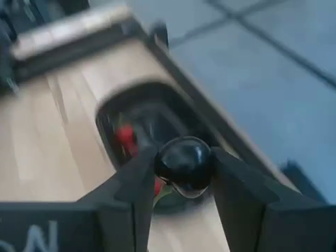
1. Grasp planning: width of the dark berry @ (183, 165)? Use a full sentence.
The real width of the dark berry @ (183, 165) is roughly 24 mm.
